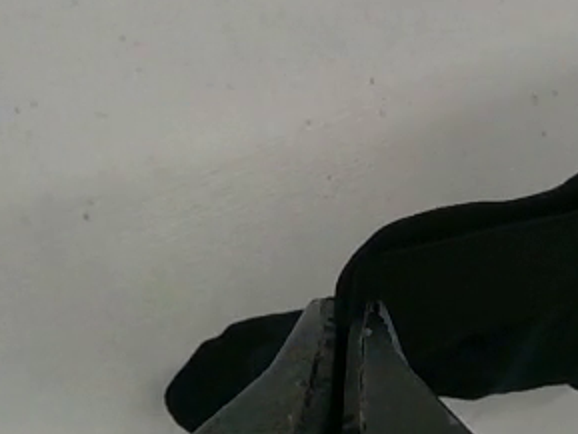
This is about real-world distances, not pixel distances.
From the spot at (335, 277) to the spot at (71, 377) it is 130 mm.
The spot at (331, 85) is at a depth of 414 mm.
The depth of the spot at (459, 41) is 437 mm.
The depth offset of the spot at (497, 23) relative to the spot at (25, 5) is 60 mm.
Measured from the camera, the farther of the spot at (357, 353) and the spot at (71, 377) is the spot at (71, 377).
The camera is separated from the spot at (335, 277) by 398 mm.
